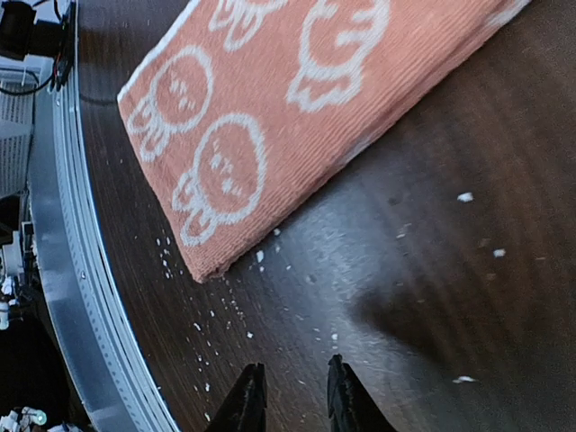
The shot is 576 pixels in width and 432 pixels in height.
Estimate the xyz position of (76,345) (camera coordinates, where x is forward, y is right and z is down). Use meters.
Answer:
(0.400, -0.370, 0.225)

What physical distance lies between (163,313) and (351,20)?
0.686 ft

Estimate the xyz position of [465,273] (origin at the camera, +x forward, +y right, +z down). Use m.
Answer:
(0.090, 0.058, 0.020)

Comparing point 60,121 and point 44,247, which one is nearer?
point 60,121

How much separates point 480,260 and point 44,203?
2.131 ft

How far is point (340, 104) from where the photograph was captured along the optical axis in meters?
0.095

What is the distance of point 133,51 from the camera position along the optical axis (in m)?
0.209

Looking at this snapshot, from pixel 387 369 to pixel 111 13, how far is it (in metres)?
0.403

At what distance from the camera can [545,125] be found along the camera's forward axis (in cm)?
7.0

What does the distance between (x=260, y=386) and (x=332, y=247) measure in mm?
60

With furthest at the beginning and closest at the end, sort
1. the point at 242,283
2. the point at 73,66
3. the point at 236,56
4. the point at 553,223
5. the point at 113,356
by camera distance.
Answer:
the point at 73,66, the point at 113,356, the point at 242,283, the point at 236,56, the point at 553,223

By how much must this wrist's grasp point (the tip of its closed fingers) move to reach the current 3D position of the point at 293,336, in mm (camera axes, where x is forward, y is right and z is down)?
(40, -1, 1)

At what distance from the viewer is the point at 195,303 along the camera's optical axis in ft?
0.569

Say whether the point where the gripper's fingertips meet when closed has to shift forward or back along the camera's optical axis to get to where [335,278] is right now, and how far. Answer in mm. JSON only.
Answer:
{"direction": "forward", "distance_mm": 26}

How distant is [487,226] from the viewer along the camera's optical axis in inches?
3.33

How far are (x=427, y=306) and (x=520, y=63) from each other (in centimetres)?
9.0

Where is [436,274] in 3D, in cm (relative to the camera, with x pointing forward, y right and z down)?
(9.6, 4.9, 2.1)

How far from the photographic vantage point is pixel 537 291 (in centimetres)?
7.5

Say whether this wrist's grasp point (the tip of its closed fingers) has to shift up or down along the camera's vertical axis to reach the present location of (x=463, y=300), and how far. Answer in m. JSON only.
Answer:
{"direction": "up", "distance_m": 0.025}

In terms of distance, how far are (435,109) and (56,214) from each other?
514 mm

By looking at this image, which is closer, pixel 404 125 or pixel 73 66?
pixel 404 125

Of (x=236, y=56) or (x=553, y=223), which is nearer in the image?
(x=553, y=223)

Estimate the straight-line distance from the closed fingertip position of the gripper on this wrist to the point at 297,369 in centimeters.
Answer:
4.5

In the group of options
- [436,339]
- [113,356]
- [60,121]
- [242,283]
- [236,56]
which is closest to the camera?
[436,339]

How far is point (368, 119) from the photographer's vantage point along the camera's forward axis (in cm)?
9.0

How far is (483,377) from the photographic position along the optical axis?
8.5cm

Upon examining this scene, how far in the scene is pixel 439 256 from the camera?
0.095m
